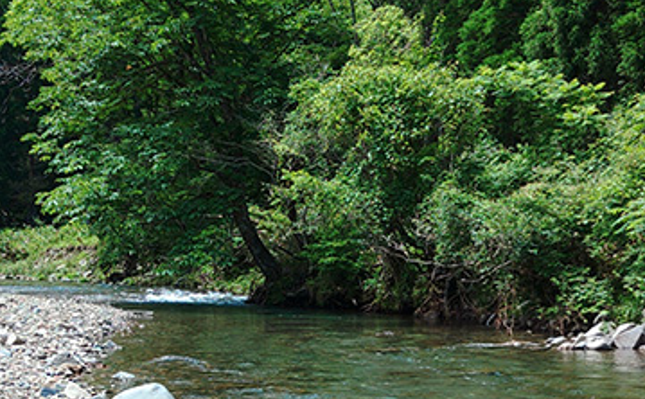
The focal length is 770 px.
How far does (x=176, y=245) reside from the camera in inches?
649

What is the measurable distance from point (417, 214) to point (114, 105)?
7423mm

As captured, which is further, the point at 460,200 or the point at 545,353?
the point at 460,200

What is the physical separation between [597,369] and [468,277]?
5324mm

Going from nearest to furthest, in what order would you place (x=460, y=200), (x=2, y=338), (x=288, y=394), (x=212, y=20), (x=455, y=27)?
1. (x=288, y=394)
2. (x=2, y=338)
3. (x=460, y=200)
4. (x=212, y=20)
5. (x=455, y=27)

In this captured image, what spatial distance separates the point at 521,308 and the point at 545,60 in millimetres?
8484

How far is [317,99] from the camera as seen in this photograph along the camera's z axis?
1430 cm

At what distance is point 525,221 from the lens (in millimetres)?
11306

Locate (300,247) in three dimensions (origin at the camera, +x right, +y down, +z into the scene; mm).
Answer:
(-469, 1043, 16606)

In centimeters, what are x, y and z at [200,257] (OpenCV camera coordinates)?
(-255, 123, 1595)

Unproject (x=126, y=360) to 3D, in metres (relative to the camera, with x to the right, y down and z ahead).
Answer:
(-2.13, 1.75, 8.22)

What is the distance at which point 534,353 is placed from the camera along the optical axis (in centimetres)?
925

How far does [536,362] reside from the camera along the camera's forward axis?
8.45 meters

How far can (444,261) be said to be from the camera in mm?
13162

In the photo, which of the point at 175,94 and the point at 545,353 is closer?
the point at 545,353

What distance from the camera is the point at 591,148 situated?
12.9 meters

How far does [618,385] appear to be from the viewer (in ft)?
22.8

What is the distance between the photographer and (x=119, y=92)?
17067 millimetres

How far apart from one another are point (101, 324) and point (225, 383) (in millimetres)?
4719

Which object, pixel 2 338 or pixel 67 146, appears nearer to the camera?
pixel 2 338

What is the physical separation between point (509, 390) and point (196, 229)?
10.9m

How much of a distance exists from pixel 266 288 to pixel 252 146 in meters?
3.15

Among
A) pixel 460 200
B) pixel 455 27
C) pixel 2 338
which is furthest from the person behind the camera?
pixel 455 27
